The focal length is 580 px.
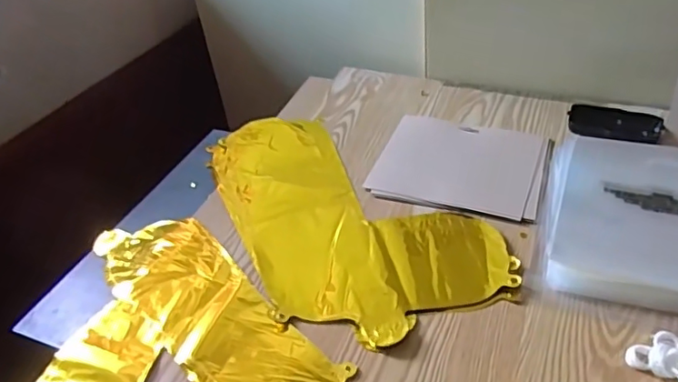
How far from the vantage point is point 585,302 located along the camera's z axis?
0.562 meters

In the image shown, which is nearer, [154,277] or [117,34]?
[154,277]

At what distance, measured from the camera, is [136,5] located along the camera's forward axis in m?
1.199

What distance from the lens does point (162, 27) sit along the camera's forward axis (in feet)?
4.179

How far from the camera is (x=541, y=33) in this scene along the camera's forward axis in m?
0.829

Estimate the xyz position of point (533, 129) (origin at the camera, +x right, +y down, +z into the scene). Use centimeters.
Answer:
(26.8, -8.5, 79.4)

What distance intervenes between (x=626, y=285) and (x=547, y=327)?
0.313ft

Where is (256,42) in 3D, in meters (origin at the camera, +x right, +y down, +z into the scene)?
(-0.178, -0.322, 1.247)

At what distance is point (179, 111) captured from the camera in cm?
136.4

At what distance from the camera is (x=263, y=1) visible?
121.0cm

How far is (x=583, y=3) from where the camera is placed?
789 millimetres

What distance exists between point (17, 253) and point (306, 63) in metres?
0.700

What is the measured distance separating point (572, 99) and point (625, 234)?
12.62 inches

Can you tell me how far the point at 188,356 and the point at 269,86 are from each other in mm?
840

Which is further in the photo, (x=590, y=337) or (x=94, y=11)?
(x=94, y=11)

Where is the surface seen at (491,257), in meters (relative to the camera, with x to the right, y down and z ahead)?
(0.161, 0.071, 0.608)

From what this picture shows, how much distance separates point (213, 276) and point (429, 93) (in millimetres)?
454

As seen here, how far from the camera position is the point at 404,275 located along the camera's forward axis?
60.1cm

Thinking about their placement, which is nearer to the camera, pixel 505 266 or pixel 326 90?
pixel 505 266

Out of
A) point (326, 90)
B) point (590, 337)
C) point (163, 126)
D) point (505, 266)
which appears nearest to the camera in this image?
point (590, 337)

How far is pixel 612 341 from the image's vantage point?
0.524 m

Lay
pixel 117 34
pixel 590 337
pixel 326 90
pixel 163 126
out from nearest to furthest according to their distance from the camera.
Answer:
pixel 590 337 < pixel 326 90 < pixel 117 34 < pixel 163 126

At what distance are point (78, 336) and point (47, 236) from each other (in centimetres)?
59.7
